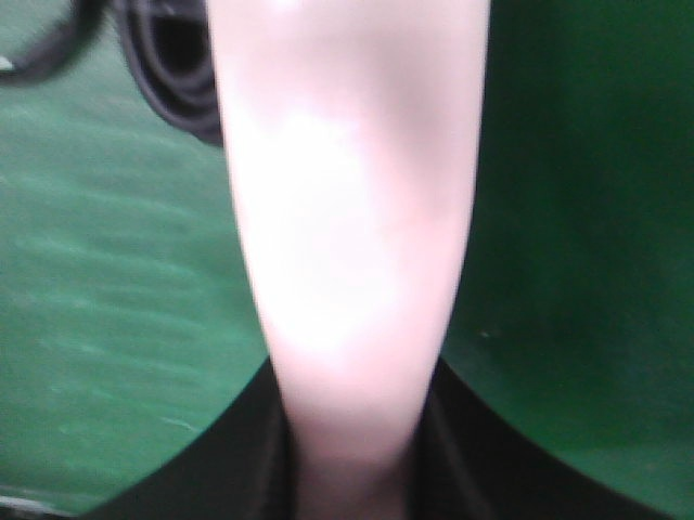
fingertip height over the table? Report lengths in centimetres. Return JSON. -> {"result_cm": 5.4}
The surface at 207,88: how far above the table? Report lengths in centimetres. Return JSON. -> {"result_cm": 2.4}
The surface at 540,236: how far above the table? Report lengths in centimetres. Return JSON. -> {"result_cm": 0.0}
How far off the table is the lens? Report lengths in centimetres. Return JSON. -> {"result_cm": 14.9}
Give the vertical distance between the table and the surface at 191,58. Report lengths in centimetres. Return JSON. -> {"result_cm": 2.1}
